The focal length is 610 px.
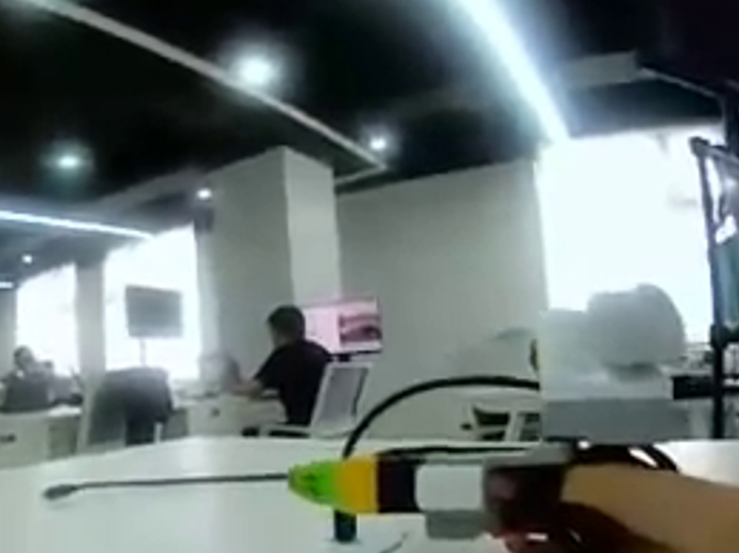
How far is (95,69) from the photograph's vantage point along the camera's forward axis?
354.3 cm

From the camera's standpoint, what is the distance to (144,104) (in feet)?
13.486

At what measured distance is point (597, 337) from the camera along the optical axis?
0.885 ft

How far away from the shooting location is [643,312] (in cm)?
26.4

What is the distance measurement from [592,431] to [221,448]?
0.731m

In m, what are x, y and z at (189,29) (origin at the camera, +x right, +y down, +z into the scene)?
(-0.995, -1.526, 3.297)

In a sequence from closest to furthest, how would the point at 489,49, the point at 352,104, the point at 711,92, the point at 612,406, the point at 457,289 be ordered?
the point at 612,406 → the point at 711,92 → the point at 489,49 → the point at 352,104 → the point at 457,289

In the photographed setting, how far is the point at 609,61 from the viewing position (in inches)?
156.10

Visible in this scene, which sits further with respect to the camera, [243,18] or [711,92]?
[243,18]

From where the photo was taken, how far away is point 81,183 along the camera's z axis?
16.871 feet

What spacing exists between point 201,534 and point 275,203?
4242mm

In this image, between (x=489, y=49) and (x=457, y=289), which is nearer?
(x=489, y=49)

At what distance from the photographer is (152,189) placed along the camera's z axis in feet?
18.282

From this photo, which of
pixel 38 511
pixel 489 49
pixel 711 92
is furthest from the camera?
pixel 489 49

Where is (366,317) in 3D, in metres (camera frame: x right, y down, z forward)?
(-0.019, 0.289, 4.212)

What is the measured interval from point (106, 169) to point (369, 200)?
2.531 meters

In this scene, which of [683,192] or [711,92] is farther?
[683,192]

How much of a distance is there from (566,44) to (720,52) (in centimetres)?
345.2

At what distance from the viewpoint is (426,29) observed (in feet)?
12.153

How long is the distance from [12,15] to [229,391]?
264.5 centimetres

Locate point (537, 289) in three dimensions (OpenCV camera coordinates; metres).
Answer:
(1.470, 0.070, 5.123)

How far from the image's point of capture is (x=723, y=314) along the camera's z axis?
1.475 m

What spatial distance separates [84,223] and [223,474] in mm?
5594
